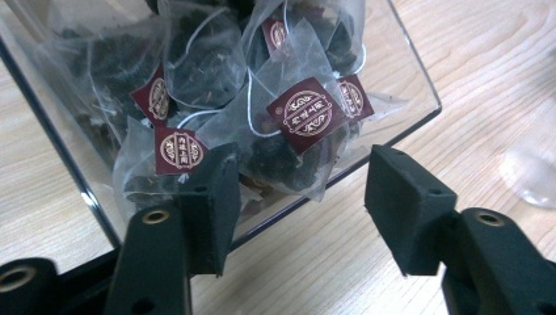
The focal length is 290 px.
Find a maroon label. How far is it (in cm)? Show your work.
Pixel: (306, 112)
Edge pixels: (290, 90), (323, 137)
Span in pixels = sqrt((323 - 290)^2 + (137 - 90)^2) = 57 px
Physical span ≈ 1.9 cm
Depth = focal length * physical span / span in pixels = 290 * 1.9 / 57 = 9.7 cm
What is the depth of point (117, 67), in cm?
10.2
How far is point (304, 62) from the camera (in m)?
0.10
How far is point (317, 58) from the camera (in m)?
0.10
